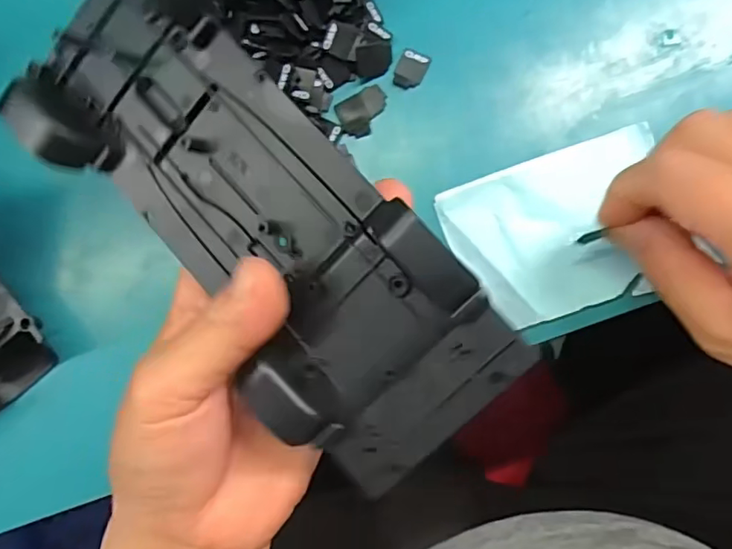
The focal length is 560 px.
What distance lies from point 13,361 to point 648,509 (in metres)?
0.42

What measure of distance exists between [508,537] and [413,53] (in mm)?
275

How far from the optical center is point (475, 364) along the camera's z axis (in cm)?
16.8

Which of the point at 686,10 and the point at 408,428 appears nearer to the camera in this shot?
the point at 408,428

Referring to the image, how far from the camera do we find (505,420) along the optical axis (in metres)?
0.48

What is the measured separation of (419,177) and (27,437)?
0.22m

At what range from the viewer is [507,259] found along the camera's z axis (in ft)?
0.81

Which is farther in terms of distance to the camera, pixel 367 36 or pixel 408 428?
pixel 367 36

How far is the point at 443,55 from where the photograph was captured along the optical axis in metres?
0.26

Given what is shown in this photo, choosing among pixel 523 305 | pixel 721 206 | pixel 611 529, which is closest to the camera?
pixel 721 206

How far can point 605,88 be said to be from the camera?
0.26 meters

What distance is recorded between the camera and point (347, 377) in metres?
0.18

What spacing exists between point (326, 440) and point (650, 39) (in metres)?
0.23

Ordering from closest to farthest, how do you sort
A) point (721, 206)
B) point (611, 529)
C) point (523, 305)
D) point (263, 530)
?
point (721, 206) → point (263, 530) → point (523, 305) → point (611, 529)

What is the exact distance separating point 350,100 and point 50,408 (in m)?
0.20

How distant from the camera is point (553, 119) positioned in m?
0.26

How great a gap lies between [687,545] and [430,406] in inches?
9.78

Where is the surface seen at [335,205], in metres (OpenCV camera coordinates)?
(-0.010, -0.022, 0.181)

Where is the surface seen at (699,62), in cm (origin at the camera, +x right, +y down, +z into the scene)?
(15.2, -9.6, 25.4)

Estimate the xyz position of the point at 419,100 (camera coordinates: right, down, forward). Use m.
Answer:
(0.025, -0.082, 0.263)

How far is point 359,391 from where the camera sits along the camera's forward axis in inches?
6.95

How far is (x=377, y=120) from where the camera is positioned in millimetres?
261

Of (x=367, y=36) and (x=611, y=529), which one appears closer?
(x=367, y=36)
